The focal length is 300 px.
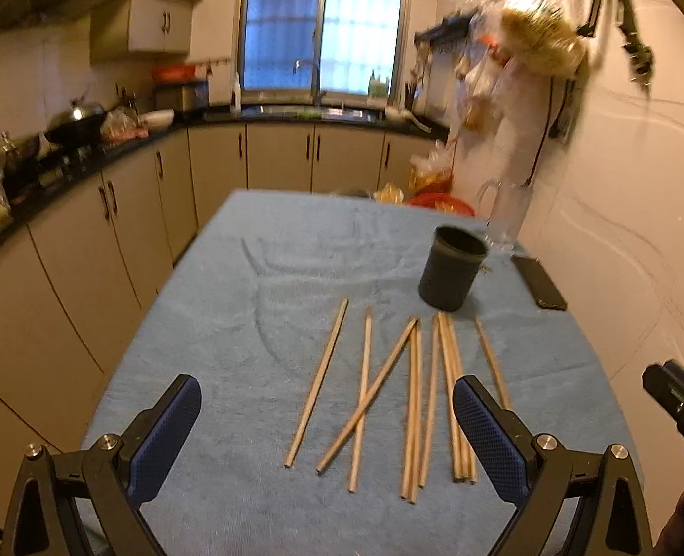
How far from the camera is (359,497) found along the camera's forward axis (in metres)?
0.20

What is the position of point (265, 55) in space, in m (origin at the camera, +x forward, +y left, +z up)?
(1.689, 0.517, 1.609)

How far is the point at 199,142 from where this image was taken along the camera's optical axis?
4.704ft

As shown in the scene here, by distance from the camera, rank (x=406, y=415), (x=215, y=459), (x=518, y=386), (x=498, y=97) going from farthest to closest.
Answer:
(x=498, y=97) → (x=518, y=386) → (x=406, y=415) → (x=215, y=459)

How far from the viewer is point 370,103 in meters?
1.84

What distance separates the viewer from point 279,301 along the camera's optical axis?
0.39 metres

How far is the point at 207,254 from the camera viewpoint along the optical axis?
46.0cm

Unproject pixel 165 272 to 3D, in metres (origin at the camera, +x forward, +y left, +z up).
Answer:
(1.411, 0.930, 0.040)

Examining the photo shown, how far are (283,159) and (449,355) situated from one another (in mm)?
1462

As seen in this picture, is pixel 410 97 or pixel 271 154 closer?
pixel 271 154

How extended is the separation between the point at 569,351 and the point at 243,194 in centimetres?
72.5

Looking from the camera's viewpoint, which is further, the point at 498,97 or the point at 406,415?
the point at 498,97

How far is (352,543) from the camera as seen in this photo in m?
0.17

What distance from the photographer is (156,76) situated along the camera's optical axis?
4.380ft

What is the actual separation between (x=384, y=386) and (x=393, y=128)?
4.750 feet

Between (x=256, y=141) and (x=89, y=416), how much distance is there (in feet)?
4.97

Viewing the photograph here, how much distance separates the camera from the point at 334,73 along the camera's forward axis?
180.8 cm
